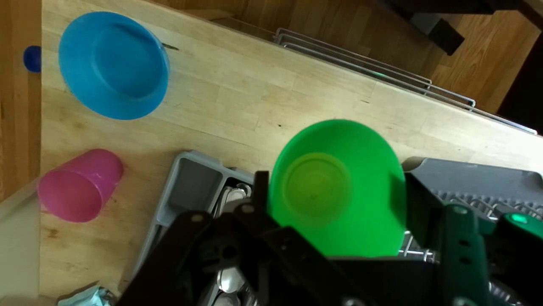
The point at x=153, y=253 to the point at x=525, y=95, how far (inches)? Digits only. 60.9
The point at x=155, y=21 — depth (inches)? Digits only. 14.5
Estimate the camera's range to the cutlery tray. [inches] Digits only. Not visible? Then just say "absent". 17.8
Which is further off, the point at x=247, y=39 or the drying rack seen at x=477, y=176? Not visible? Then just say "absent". drying rack seen at x=477, y=176
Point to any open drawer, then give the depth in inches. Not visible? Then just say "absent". absent
